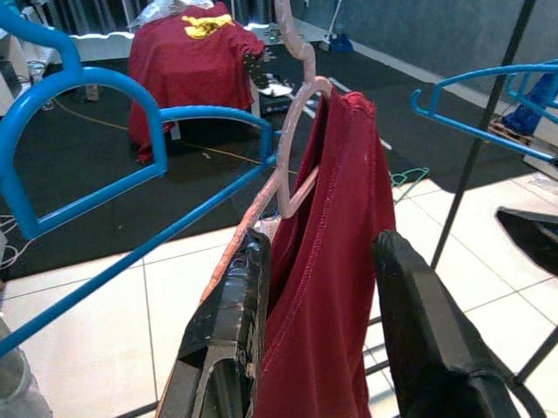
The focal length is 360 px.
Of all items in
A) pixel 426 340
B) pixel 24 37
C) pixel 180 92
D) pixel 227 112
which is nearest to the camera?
pixel 426 340

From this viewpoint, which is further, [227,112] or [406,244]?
[227,112]

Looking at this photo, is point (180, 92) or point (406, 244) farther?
point (180, 92)

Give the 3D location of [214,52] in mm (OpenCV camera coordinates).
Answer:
(-272, -627, 1426)

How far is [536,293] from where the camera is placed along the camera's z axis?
100.7 centimetres

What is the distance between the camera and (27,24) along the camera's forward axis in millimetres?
134

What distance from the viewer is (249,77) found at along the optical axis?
142.4 cm

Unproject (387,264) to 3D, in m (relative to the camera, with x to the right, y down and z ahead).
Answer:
(0.026, 0.014, 0.089)

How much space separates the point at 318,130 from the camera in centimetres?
17.1

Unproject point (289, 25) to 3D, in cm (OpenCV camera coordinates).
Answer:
(0.3, -7.6, 14.8)

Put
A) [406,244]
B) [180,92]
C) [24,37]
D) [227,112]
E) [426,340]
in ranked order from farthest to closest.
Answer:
[180,92]
[227,112]
[24,37]
[406,244]
[426,340]

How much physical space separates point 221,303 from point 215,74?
57.35 inches

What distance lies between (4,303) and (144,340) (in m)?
0.44

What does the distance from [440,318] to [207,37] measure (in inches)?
63.36

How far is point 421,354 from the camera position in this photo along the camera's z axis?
0.07 m

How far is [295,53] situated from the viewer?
0.16 m

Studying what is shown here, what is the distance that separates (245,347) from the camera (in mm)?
64

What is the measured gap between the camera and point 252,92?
1.57 meters

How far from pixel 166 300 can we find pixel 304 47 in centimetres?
94.6

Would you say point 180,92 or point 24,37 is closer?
point 24,37

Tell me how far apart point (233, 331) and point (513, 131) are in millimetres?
1947

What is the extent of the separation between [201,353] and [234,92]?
4.859 feet

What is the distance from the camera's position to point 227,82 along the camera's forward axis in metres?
1.42
